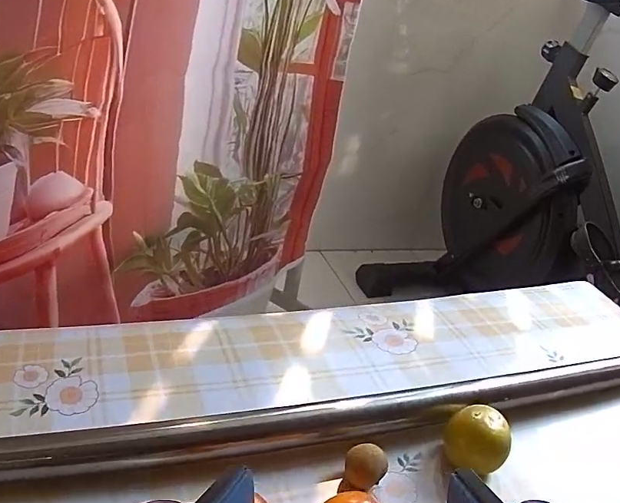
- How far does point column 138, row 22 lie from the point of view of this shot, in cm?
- 61.9 cm
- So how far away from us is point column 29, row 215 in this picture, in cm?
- 59.8 cm
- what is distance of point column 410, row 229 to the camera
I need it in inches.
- 66.0 in
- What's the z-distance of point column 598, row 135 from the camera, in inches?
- 52.2 in
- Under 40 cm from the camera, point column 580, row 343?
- No
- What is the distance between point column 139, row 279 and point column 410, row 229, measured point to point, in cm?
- 101.9 cm
